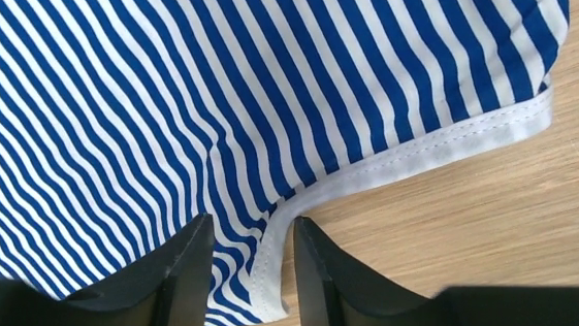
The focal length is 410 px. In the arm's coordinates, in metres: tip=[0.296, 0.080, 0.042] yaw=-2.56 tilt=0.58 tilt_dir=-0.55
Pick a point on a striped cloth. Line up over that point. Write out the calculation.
Striped cloth: pixel (131, 80)
Where the gripper would land: (263, 205)
Error right in the image ≈ -0.054 m
Error up in the image ≈ 0.049 m
Image right, in the arm's axes = (cos(yaw), sin(yaw)) = (cos(-2.56), sin(-2.56)) = (-0.836, -0.549)
Image up, in the arm's axes = (-sin(yaw), cos(yaw)) = (0.549, -0.836)
Move = error right × image right + error up × image up = -0.054 × (-0.836, -0.549) + 0.049 × (0.549, -0.836) = (0.072, -0.011) m
Target = tip + move = (0.296, 0.080) + (0.072, -0.011) = (0.368, 0.069) m
Length of the move = √(0.072² + (-0.011)²) = 0.073 m
Lined up already (within 0.02 m)? 0.073 ≥ 0.02, so no
